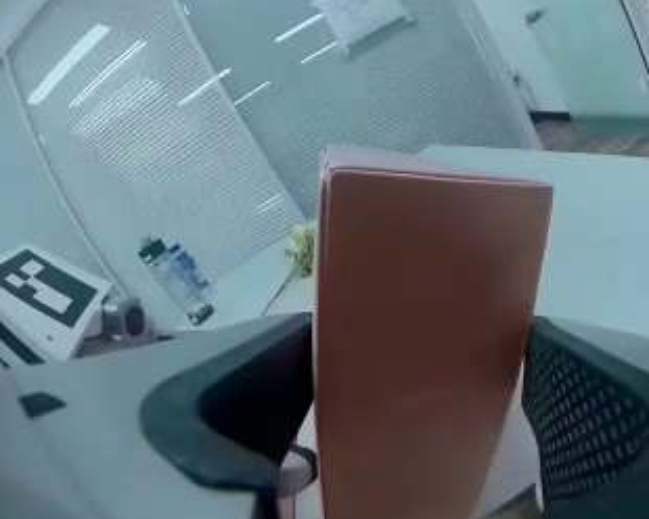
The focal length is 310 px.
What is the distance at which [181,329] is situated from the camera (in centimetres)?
95.6

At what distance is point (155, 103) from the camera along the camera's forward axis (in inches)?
51.40

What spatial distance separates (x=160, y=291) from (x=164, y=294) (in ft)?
0.082

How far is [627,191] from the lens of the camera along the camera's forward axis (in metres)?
0.255

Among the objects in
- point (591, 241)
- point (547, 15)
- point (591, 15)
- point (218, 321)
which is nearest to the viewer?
point (591, 241)

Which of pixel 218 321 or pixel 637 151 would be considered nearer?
pixel 218 321

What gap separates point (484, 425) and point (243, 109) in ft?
4.674

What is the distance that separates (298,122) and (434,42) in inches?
27.27

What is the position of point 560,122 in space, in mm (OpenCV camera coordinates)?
(2054, -1123, 2079)

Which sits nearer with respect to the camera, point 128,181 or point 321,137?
point 321,137

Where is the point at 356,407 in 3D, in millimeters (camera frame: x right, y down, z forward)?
(8, 43, 93)

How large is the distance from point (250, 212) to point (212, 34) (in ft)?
2.629

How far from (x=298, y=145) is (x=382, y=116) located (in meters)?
0.386

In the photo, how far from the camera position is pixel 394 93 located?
1.185m

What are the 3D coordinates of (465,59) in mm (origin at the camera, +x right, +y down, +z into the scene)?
(588, -853, 1081)

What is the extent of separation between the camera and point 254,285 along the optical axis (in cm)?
90.3

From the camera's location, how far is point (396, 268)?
0.075 meters

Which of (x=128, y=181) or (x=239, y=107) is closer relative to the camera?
(x=239, y=107)

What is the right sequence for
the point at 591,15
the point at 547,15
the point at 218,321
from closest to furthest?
the point at 218,321, the point at 591,15, the point at 547,15

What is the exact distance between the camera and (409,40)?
107.6 cm

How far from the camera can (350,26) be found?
1069 millimetres

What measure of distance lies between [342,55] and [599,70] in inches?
68.21

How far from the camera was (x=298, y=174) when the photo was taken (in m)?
1.379
